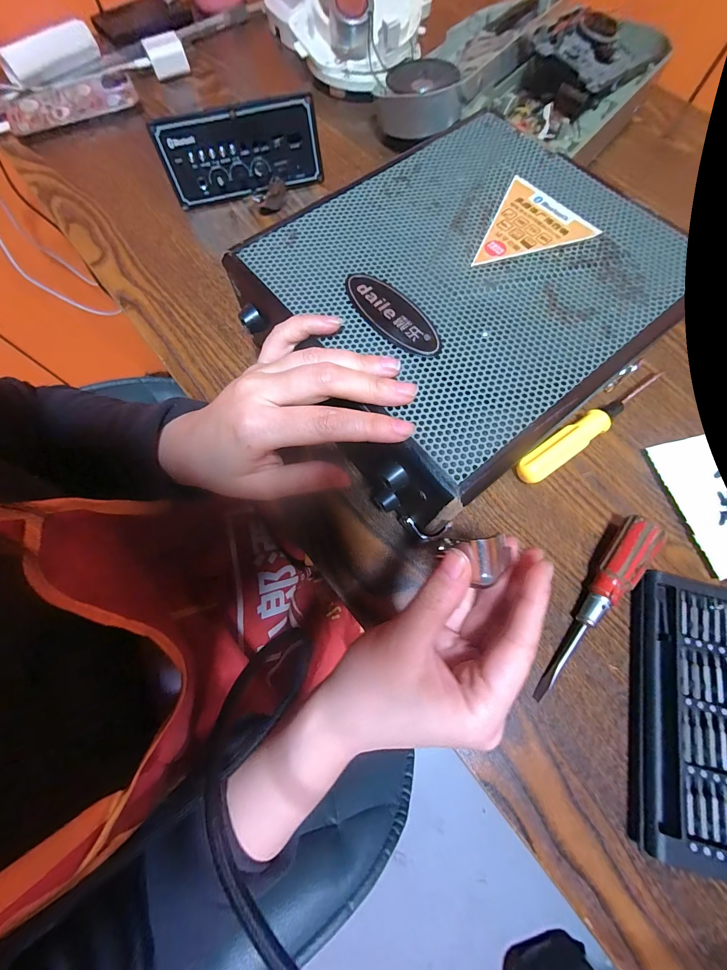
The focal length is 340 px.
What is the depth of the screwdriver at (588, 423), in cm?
26.2
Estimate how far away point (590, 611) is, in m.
0.211
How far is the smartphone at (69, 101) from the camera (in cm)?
41.0
